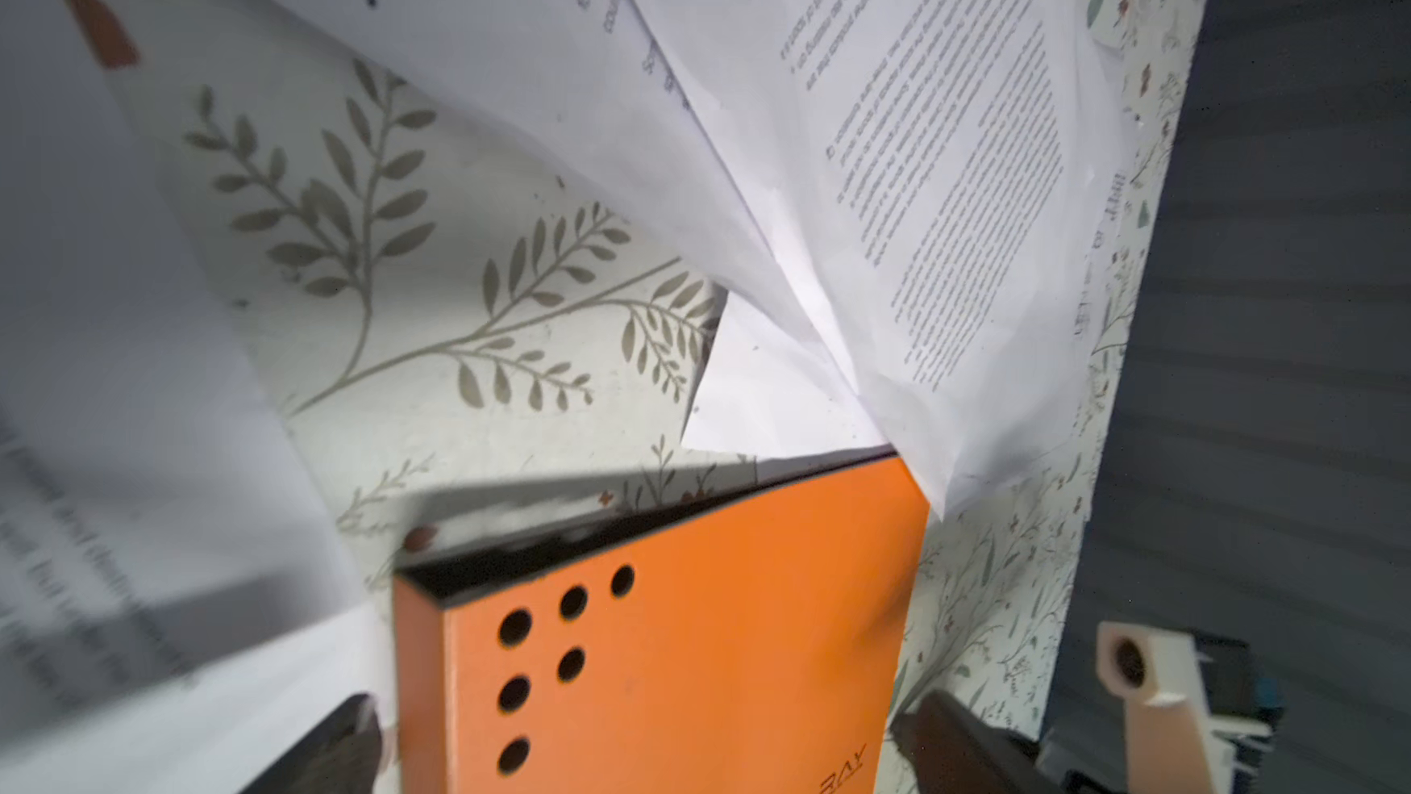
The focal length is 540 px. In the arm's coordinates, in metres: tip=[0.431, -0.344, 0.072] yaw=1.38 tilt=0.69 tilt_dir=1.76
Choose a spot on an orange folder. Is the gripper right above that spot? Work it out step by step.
Orange folder: pixel (647, 670)
Where the gripper would land: (548, 632)
Offset right in the image ≈ 0.030 m
Offset up in the image ≈ -0.026 m
Image right, in the arm's axes = (cos(yaw), sin(yaw)) = (cos(1.38), sin(1.38)) = (0.190, 0.982)
Image up, in the arm's axes = (-sin(yaw), cos(yaw)) = (-0.982, 0.190)
Move = offset right × image right + offset up × image up = 0.030 × (0.190, 0.982) + (-0.026) × (-0.982, 0.190) = (0.031, 0.025) m
New position = tip + move = (0.431, -0.344) + (0.031, 0.025) = (0.462, -0.319) m
Distance to move = √(0.031² + 0.025²) = 0.040 m
Lined up (within 0.02 m)? 0.040 ≥ 0.02, so no
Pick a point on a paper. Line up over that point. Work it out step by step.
Paper: pixel (126, 620)
Where the gripper would land: (548, 632)
Offset right in the image ≈ -0.067 m
Offset up in the image ≈ 0.020 m
Image right, in the arm's axes = (cos(yaw), sin(yaw)) = (cos(1.38), sin(1.38)) = (0.190, 0.982)
Image up, in the arm's axes = (-sin(yaw), cos(yaw)) = (-0.982, 0.190)
Move = offset right × image right + offset up × image up = -0.067 × (0.190, 0.982) + 0.020 × (-0.982, 0.190) = (-0.032, -0.062) m
New position = tip + move = (0.431, -0.344) + (-0.032, -0.062) = (0.399, -0.406) m
Distance to move = √((-0.032)² + (-0.062)²) = 0.070 m
Lined up before moving (within 0.02 m)? 0.070 ≥ 0.02, so no
